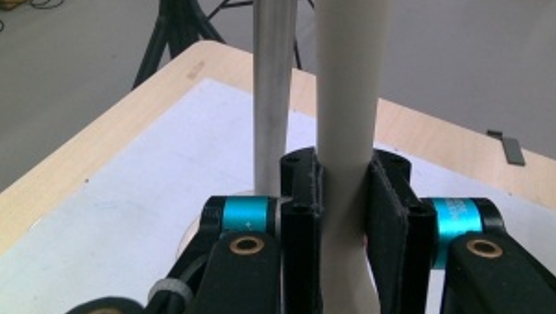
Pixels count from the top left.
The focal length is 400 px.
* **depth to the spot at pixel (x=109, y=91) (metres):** 1.48
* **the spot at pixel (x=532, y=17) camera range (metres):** 2.09
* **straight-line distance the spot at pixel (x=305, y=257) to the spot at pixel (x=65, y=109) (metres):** 1.52
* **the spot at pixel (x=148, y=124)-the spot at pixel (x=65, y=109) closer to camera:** spot at pixel (x=148, y=124)
